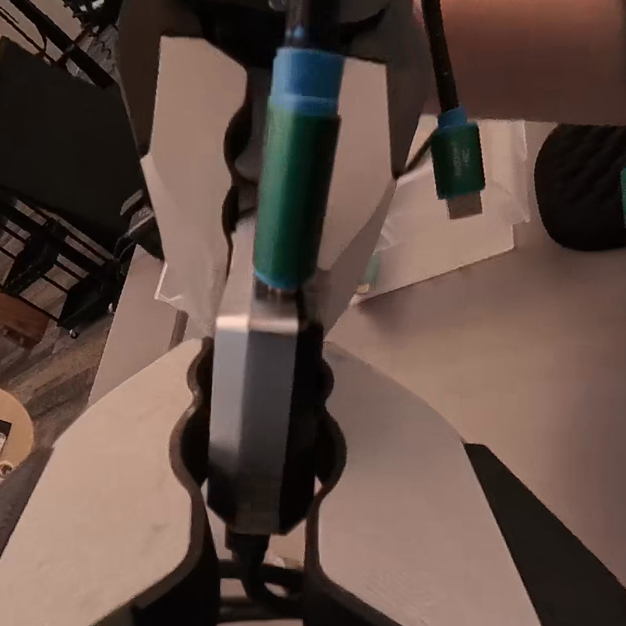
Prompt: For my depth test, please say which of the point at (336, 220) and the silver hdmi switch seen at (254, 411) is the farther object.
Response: point at (336, 220)

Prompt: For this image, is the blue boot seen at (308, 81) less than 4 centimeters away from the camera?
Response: No.

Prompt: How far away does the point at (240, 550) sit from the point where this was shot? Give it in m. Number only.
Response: 0.099

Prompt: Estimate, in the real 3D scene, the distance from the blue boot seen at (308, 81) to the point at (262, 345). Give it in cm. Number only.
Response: 3.8

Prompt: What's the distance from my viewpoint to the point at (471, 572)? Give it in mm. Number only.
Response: 70

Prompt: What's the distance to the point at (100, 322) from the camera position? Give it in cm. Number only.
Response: 264.5

